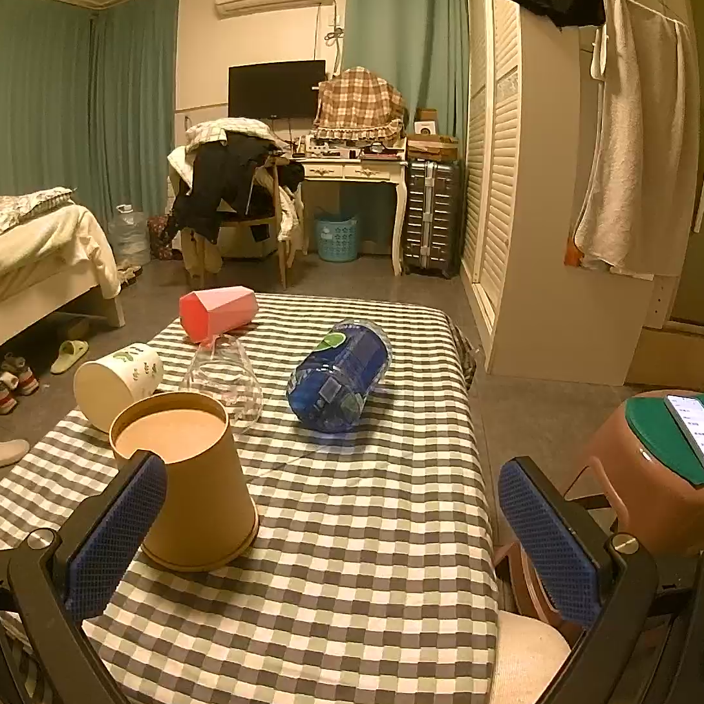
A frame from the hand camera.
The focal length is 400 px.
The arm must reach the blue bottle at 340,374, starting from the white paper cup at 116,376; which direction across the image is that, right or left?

right

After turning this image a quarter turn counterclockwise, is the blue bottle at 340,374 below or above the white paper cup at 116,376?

above

